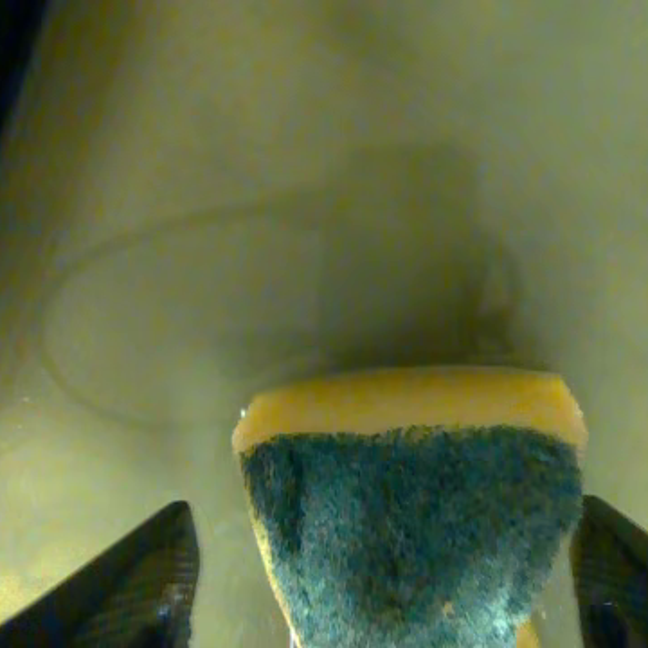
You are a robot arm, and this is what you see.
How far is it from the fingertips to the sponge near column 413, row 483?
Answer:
20 mm, roughly.
